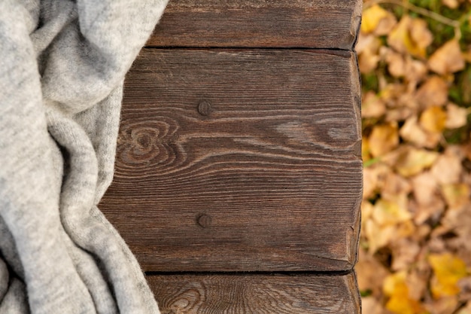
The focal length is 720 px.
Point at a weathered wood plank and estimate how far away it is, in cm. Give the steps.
Pixel: (240, 160)
Edges: (116, 171), (360, 148)
Apparent size = √((360 - 116)² + (171 - 148)²) = 245 px
Real size ≈ 17.4 cm
Depth = focal length · real size / apparent size = 720 · 17.4 / 245 = 51.1 cm
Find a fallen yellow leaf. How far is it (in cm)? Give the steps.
Pixel: (446, 274)
Edges: (445, 296), (448, 253)
Apparent size = √((448 - 445)² + (296 - 253)²) = 43 px
Real size ≈ 4.0 cm
Depth = focal length · real size / apparent size = 720 · 4.0 / 43 = 67.0 cm
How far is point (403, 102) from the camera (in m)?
0.67
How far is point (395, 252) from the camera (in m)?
0.68
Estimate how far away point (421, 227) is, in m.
0.68
